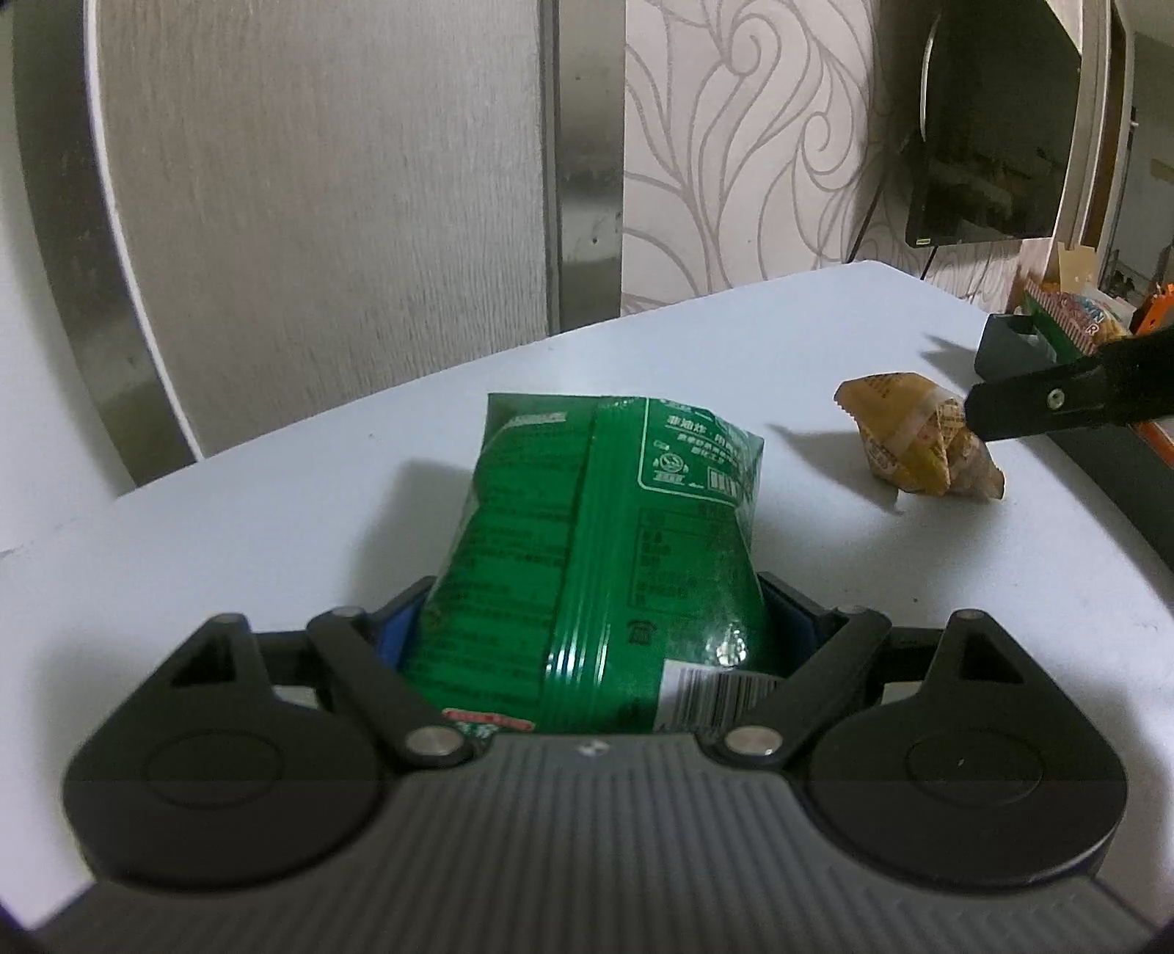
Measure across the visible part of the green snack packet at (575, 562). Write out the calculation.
Physical span ≈ 6.6 cm
Endpoints: (447, 566), (750, 558)
Span in pixels = √((750 - 447)² + (566 - 558)²) = 303 px
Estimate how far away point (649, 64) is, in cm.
36.7
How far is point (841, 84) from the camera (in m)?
0.48
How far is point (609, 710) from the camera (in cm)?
9.1
